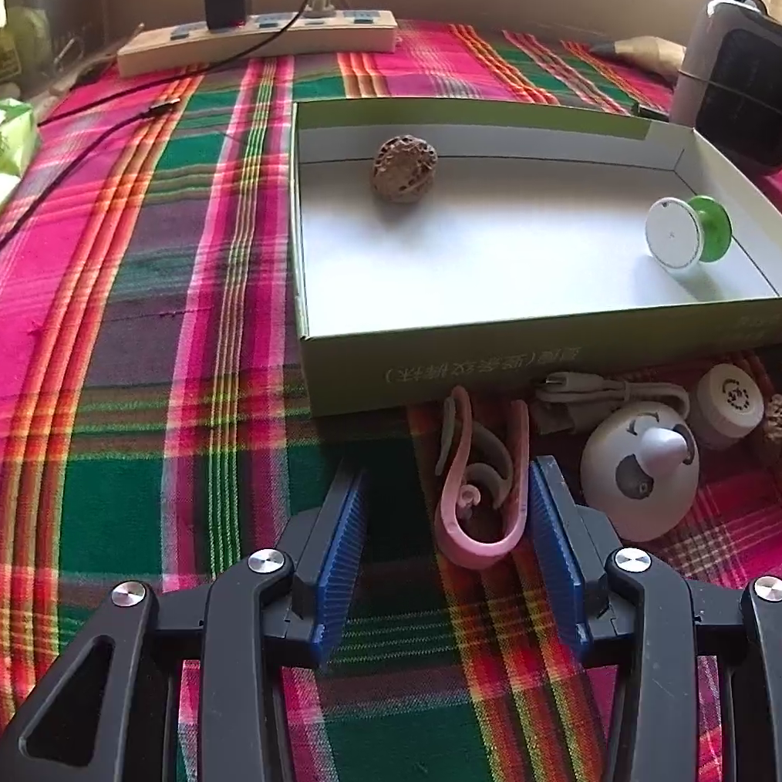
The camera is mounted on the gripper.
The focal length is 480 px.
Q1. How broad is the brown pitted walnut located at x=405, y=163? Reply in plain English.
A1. For the brown pitted walnut located at x=405, y=163, the width is 2.6 centimeters.

